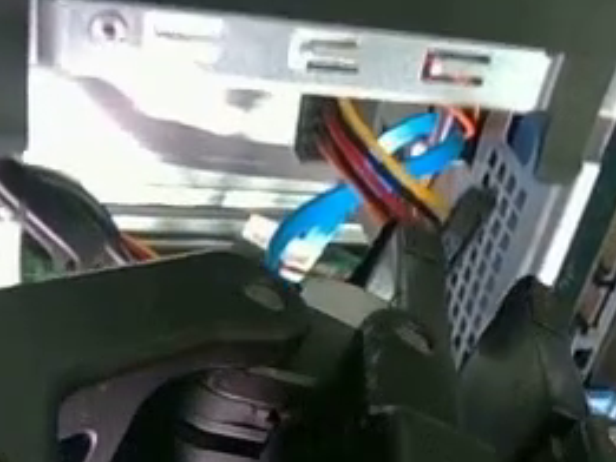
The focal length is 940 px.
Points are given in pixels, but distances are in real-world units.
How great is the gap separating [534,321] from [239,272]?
0.054 metres

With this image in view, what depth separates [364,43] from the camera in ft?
0.498

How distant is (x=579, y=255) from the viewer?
0.220m

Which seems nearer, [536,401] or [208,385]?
[208,385]

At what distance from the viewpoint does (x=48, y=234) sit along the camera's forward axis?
0.691ft

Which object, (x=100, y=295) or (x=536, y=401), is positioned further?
(x=536, y=401)

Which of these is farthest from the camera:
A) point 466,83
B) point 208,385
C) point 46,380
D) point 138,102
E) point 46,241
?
point 138,102

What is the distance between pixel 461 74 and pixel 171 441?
81 millimetres

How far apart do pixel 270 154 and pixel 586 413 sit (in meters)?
0.241

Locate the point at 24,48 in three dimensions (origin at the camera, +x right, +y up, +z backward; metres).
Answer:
(-0.040, 0.026, -0.142)

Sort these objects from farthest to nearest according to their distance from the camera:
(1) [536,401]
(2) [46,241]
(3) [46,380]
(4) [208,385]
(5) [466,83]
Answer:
(2) [46,241] > (5) [466,83] > (1) [536,401] > (4) [208,385] > (3) [46,380]

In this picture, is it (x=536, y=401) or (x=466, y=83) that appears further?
(x=466, y=83)

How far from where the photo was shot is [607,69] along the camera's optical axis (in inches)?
6.45

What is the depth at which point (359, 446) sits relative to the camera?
0.102 meters

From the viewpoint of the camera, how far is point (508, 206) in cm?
24.0

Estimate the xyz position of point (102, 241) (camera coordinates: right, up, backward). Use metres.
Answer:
(-0.048, -0.003, -0.227)

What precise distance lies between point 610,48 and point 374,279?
0.185 feet

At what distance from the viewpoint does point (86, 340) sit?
0.313 feet

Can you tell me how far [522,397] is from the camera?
0.138 metres

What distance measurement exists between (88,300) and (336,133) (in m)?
0.095

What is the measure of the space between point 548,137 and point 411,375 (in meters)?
0.070

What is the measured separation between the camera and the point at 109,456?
103mm

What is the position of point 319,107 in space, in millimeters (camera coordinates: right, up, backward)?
(3, 25, -196)
